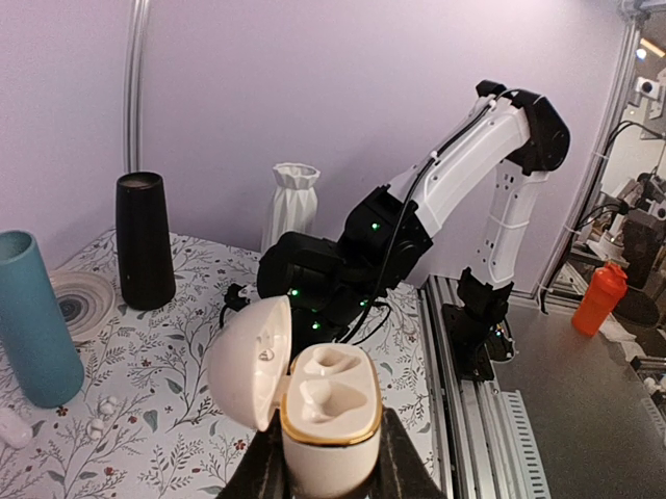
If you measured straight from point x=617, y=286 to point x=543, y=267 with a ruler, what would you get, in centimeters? Approximately 19.1 cm.
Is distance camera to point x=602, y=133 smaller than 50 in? Yep.
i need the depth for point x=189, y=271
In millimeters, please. Approximately 648 mm.
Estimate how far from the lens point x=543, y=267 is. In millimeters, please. Approximately 739 mm.
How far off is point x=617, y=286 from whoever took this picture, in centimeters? Approximately 59.4 cm.
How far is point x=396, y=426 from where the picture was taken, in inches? Approximately 3.1 in.
